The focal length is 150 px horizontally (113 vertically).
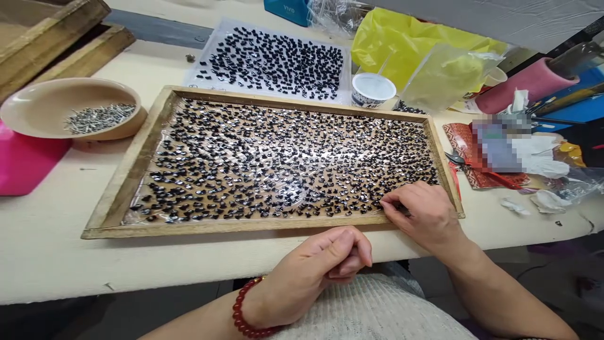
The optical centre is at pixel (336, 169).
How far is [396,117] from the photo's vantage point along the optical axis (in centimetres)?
30.8

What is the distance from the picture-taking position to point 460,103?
15.70 inches

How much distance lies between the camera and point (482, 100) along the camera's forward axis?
41.2 cm

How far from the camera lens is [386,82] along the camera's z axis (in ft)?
0.95

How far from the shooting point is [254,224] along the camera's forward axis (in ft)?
0.60

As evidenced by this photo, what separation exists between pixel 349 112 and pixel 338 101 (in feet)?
0.16

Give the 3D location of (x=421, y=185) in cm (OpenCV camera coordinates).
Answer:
(11.8, 2.9, 20.6)

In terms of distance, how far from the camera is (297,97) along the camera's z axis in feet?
0.94

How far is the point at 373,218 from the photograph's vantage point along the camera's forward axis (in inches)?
8.47

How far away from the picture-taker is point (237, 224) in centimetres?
17.9

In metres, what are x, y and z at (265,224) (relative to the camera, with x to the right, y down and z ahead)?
(-0.087, 0.091, 0.184)

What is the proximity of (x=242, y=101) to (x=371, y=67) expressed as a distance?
0.29m

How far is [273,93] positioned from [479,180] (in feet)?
1.53

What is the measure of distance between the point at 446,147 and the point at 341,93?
28.1 cm

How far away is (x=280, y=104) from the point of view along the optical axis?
257mm

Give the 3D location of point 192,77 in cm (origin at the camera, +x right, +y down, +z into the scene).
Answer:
(-24.8, -20.7, 25.7)

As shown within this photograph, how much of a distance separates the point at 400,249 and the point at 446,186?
16.5cm

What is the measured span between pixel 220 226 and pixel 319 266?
13.2cm
